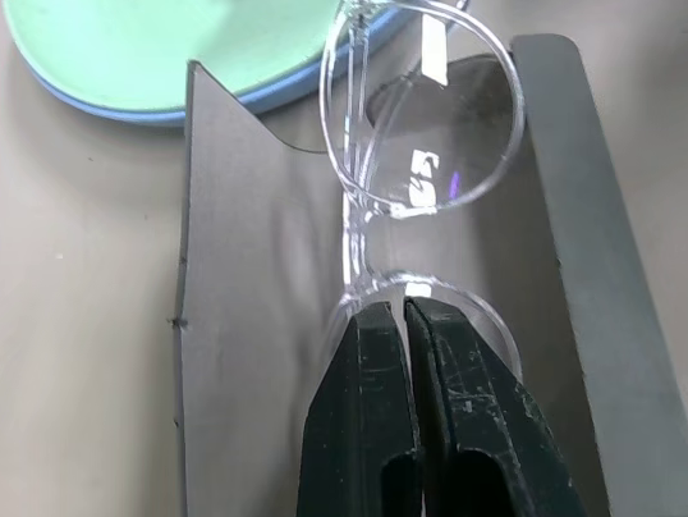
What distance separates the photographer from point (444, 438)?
63mm

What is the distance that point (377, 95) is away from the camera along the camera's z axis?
0.486ft

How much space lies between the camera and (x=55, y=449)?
0.16 metres

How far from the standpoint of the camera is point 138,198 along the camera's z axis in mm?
179

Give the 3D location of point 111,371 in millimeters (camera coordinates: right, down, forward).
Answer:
(-73, 36, 160)

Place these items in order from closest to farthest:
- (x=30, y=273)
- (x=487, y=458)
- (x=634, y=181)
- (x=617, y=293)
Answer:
(x=487, y=458), (x=617, y=293), (x=634, y=181), (x=30, y=273)

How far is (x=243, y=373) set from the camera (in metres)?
0.12

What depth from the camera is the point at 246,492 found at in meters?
0.10

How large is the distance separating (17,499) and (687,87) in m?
0.23

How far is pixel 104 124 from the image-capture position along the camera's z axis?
0.645 feet

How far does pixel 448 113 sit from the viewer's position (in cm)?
14.6

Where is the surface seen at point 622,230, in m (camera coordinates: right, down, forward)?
(0.059, -0.006, 0.106)

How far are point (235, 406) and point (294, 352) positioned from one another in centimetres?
2.7

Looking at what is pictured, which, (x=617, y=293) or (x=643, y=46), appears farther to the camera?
(x=643, y=46)

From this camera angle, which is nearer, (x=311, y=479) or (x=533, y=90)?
(x=311, y=479)

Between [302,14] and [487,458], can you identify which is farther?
[302,14]

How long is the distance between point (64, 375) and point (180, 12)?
0.475 feet

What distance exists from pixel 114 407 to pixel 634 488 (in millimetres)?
140

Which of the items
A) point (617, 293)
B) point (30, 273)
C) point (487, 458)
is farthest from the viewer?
point (30, 273)

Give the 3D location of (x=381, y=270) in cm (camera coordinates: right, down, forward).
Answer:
(1.1, 0.4, 14.2)

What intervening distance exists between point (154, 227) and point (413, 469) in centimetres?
13.8

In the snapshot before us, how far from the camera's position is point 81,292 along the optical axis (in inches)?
6.81

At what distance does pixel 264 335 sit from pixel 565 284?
71 millimetres
